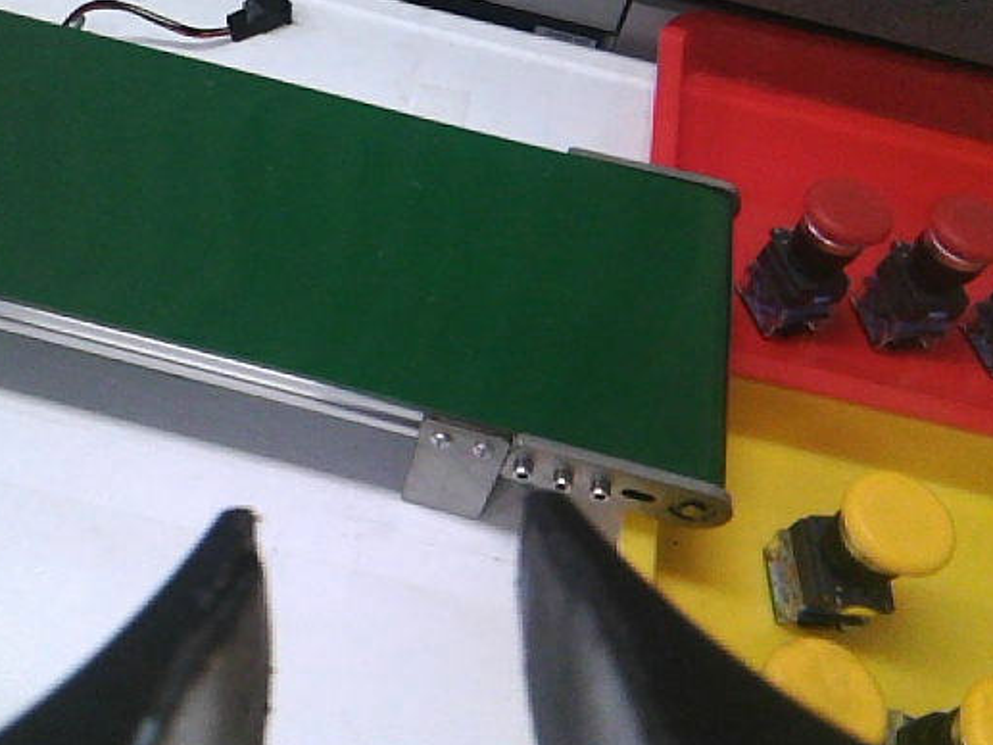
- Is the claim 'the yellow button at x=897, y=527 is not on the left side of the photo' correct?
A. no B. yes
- B
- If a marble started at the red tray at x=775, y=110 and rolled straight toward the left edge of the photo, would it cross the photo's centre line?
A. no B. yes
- B
